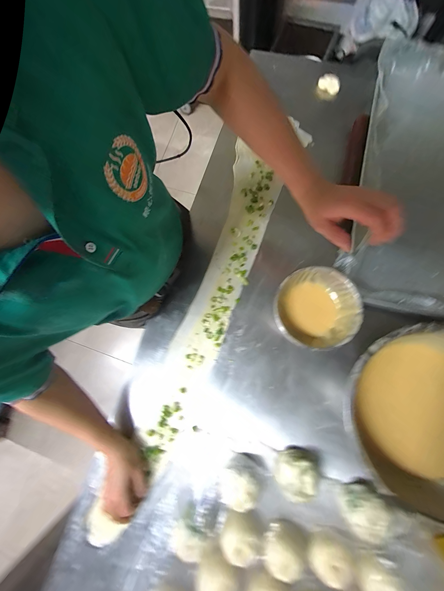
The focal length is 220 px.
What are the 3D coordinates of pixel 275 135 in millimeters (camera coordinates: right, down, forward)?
(78, -235, 322)

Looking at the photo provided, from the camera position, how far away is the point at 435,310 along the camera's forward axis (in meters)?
0.45

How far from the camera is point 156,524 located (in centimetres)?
42.6

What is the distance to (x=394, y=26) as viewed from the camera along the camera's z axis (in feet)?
4.09

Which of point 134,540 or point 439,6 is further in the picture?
point 439,6

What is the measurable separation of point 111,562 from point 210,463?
0.30 metres

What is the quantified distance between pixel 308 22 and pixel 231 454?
8.210 ft

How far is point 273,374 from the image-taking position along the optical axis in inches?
19.50

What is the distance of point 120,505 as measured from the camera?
0.43 metres

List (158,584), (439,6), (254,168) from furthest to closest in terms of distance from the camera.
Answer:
1. (439,6)
2. (254,168)
3. (158,584)

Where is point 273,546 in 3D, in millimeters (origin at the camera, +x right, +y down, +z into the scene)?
(99, 485, 423)

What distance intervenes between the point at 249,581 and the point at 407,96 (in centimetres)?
119.0

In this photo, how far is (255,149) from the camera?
1.150 feet

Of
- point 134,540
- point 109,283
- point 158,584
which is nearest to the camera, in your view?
point 109,283

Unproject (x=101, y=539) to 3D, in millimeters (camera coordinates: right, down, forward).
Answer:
(-258, 522, 470)

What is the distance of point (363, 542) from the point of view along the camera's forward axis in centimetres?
40.1

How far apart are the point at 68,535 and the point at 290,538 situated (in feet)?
1.49

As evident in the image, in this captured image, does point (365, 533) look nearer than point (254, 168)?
Yes

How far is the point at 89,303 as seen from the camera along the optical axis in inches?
9.86

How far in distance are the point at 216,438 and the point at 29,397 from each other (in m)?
0.35

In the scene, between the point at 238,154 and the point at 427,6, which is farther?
the point at 427,6

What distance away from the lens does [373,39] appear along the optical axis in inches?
50.89

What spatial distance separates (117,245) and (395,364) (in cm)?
57.0
